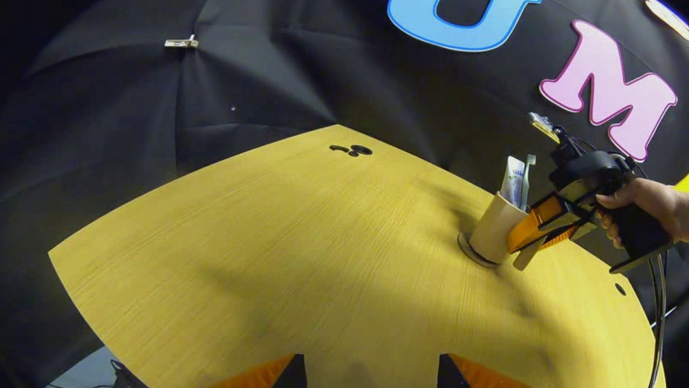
What's the distance to the surface at x=510, y=107 from the camera position?
A: 84.3 centimetres
B: 22.0 centimetres
C: 34.4 centimetres
D: 53.9 centimetres
D
What distance separates the surface at x=239, y=176 from the camera?
A: 38.9 centimetres
B: 111.2 centimetres
C: 65.8 centimetres
D: 23.0 centimetres
A
the camera and the surface at x=236, y=138 more than 120 centimetres apart?
A: No
B: Yes
A
what is distance of the surface at x=544, y=243 to the camera
A: 57.2 centimetres
B: 30.4 centimetres
B
Say the depth of the surface at x=261, y=67.
A: 29.3 centimetres
B: 65.4 centimetres
C: 43.8 centimetres
B
How far back from the lens is the surface at x=553, y=69?
A: 42.8 centimetres
B: 20.8 centimetres
A
